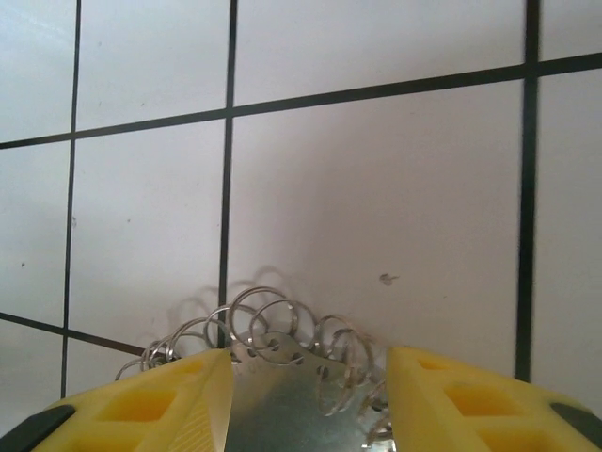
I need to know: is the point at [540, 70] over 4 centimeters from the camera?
yes
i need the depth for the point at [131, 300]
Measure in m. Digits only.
0.166
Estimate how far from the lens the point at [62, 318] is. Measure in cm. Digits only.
18.9
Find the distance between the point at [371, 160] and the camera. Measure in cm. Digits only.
11.8
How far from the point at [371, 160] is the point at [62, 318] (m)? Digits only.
0.175
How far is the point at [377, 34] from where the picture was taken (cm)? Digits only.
11.7
